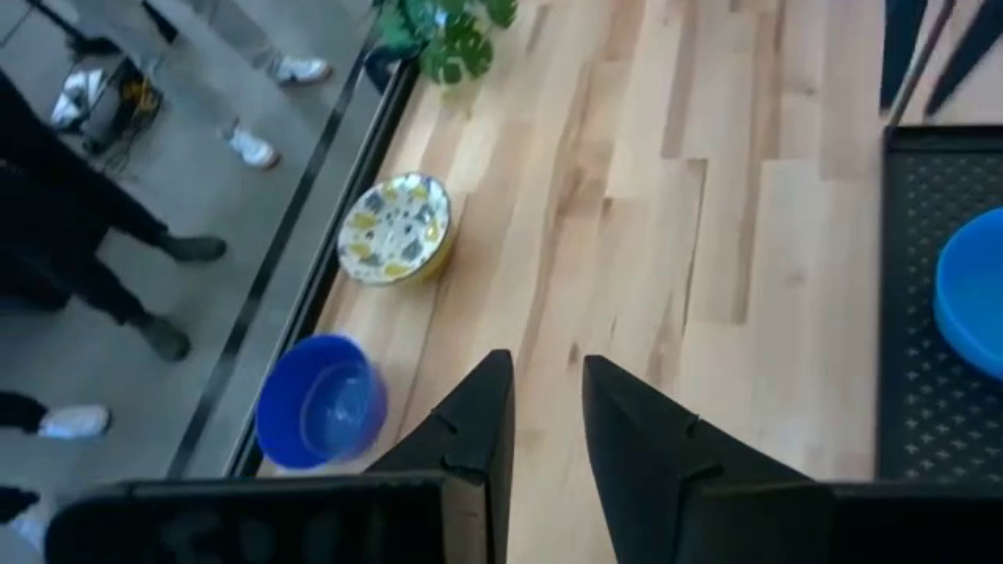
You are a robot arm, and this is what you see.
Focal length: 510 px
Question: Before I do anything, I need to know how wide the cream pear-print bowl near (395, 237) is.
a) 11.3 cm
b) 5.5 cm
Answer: a

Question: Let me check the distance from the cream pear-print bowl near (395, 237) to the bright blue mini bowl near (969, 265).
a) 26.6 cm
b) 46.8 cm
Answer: b

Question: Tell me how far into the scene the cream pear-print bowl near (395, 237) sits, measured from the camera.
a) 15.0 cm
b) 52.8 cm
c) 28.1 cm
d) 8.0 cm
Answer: b

